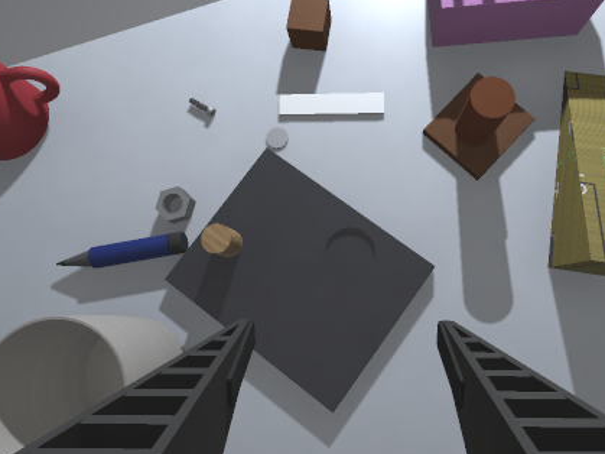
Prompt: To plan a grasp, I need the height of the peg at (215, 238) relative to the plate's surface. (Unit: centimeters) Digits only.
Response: 3.2

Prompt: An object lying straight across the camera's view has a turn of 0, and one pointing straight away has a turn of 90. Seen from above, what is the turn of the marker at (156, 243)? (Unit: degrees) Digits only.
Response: 9

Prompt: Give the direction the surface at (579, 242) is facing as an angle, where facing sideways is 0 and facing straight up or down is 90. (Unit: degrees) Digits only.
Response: 0

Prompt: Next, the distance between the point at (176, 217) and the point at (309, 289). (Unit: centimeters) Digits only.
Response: 12.3

